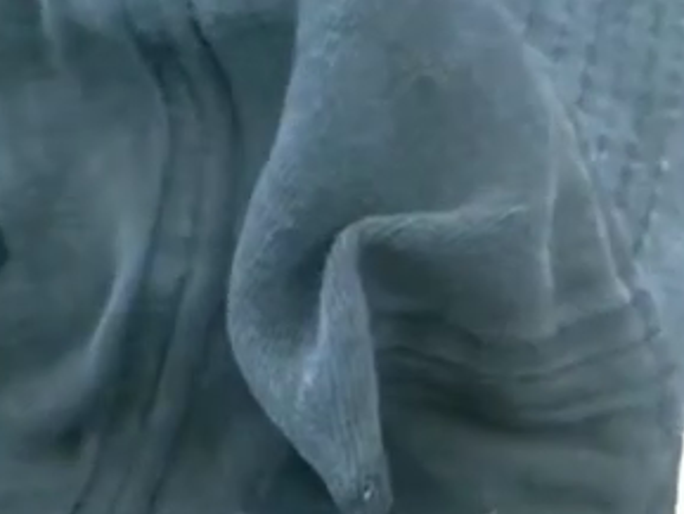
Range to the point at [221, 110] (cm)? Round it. Close to 13 centimeters.
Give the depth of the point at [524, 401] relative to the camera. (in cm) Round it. 11 centimeters, roughly.
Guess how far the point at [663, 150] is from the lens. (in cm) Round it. 13 centimeters.
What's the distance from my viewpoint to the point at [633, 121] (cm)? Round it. 13 centimeters, roughly.
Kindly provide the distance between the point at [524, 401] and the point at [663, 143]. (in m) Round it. 0.05 meters or so.
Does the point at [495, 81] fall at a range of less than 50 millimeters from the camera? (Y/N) N.
